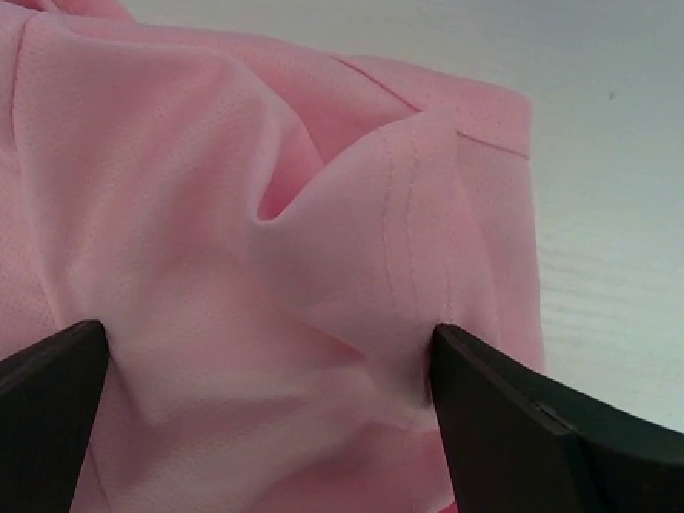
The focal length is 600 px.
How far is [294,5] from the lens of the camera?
14.9 centimetres

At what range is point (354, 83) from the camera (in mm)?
146

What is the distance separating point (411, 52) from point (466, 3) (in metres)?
0.019

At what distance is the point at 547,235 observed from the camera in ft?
0.558

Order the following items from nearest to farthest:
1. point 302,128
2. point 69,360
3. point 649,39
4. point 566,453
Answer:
point 566,453 → point 69,360 → point 302,128 → point 649,39

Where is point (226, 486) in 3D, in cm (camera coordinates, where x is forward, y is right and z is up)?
(13.9, -2.7, -5.4)

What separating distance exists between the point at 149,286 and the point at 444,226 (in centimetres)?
7.1

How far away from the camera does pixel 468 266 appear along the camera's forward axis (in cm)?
15.4

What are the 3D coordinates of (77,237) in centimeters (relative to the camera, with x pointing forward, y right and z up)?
(12.9, -5.9, 0.4)

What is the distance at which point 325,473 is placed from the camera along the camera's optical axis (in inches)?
5.72

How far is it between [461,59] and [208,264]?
8.5cm

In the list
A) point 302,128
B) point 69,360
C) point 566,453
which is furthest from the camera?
point 302,128

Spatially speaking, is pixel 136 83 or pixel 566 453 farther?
pixel 136 83

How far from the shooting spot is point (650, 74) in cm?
17.2

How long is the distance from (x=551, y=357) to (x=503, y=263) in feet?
0.113

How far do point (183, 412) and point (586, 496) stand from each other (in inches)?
3.59

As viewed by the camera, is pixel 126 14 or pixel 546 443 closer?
pixel 546 443

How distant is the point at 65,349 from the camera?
0.119 metres

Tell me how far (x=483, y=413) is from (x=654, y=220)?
100 mm

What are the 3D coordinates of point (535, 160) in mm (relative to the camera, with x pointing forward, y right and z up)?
(167, 52, 26)

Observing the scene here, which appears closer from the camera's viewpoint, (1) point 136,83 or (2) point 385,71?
(1) point 136,83

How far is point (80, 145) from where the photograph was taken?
127mm

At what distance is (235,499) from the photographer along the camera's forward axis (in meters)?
0.140
